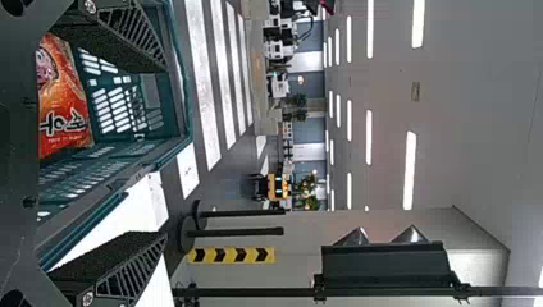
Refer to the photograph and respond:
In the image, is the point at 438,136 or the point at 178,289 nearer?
the point at 178,289

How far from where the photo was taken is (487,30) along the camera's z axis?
234.6 centimetres

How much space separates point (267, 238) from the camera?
105.84 inches

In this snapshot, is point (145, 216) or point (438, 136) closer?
point (145, 216)

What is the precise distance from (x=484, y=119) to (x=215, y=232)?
8.431ft

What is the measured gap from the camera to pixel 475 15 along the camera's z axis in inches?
97.88

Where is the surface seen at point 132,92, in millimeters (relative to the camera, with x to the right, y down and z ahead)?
(-204, -88, 405)

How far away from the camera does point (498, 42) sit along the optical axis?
2.22m

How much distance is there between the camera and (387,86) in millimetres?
4927

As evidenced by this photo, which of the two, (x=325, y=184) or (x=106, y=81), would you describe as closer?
(x=106, y=81)

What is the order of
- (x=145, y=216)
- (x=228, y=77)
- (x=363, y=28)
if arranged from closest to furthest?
(x=145, y=216) → (x=228, y=77) → (x=363, y=28)

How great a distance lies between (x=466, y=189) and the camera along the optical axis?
274.7 cm

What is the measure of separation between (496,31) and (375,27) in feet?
11.55

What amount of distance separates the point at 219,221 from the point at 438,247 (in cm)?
226.8

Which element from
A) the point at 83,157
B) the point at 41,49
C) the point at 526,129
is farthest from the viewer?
the point at 526,129

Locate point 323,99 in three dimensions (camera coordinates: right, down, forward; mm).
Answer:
(2182, -2249, 11736)

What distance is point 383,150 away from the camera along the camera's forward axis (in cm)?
536.6

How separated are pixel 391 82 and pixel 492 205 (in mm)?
2866

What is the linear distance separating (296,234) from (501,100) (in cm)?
209.6

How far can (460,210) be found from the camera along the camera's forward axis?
9.394 feet

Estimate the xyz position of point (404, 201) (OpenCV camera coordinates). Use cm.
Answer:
(206.4, 77.0, 431.5)

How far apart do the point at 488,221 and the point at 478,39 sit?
5.395 ft

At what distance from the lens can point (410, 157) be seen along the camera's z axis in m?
4.07
